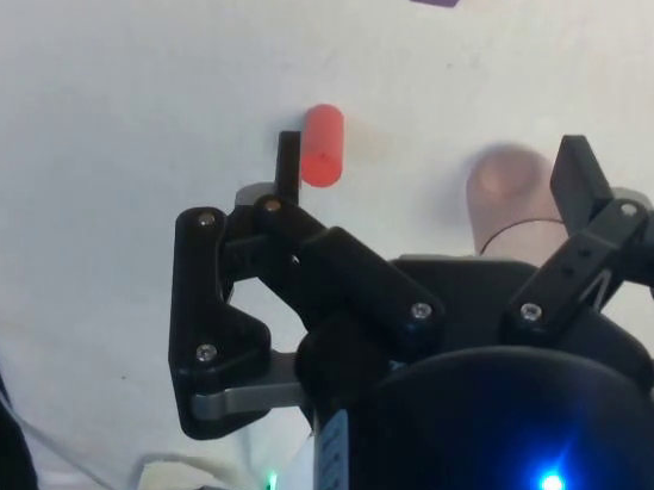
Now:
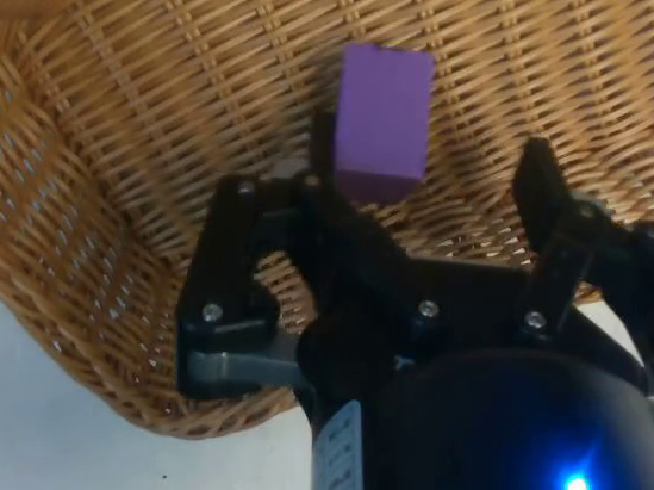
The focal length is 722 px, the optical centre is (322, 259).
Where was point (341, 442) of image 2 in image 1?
moved
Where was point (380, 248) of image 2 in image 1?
moved
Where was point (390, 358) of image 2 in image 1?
moved
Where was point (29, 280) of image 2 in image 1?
out of view
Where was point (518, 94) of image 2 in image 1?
out of view
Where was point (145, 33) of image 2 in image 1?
out of view
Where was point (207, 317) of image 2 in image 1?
moved
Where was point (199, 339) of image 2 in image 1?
moved
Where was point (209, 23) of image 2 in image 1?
out of view
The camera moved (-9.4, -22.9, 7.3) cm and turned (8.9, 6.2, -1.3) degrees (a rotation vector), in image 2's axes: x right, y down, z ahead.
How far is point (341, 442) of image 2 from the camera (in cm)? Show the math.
Same point in image 1: it moved, so can't triangulate
Depth ≈ 12.1 cm
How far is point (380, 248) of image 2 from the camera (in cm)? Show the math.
Same point in image 1: it moved, so can't triangulate
Depth ≈ 15.6 cm
